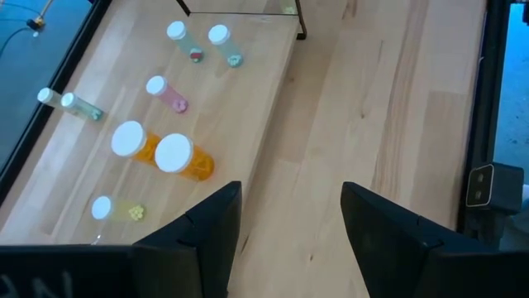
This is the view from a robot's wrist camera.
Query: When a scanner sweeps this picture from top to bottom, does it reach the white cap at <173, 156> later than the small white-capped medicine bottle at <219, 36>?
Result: Yes
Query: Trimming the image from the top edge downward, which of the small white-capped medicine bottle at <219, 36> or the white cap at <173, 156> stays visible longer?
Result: The white cap
